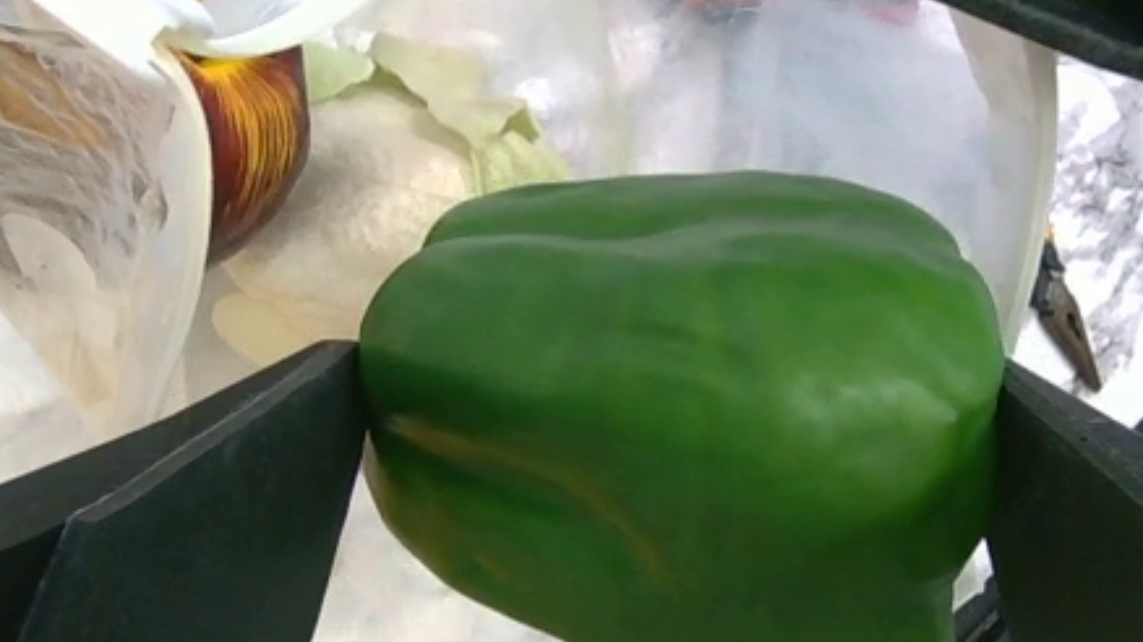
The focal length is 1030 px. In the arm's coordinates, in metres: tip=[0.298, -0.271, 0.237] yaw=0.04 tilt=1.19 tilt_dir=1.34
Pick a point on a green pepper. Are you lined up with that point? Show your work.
Green pepper: at (679, 411)
Spot straight below the gripper: (657, 384)
Error right in the picture: about -0.015 m (measured in the arm's xy plane; from this camera angle, the point appears right of the landing spot)
Error up in the picture: about -0.006 m
Picture right, in the arm's axes = (cos(yaw), sin(yaw)) = (cos(0.04), sin(0.04)) = (0.999, 0.040)
Picture up, in the arm's axes = (-sin(yaw), cos(yaw)) = (-0.040, 0.999)
Move = error right * picture right + error up * picture up = -0.015 * (0.999, 0.040) + (-0.006) * (-0.040, 0.999) = (-0.015, -0.007) m
Goal = tip + move = (0.298, -0.271) + (-0.015, -0.007) = (0.283, -0.278) m
Distance to move = sqrt((-0.015)^2 + (-0.007)^2) = 0.017 m
Lined up (within 0.02 m)? 0.017 < 0.02, so yes
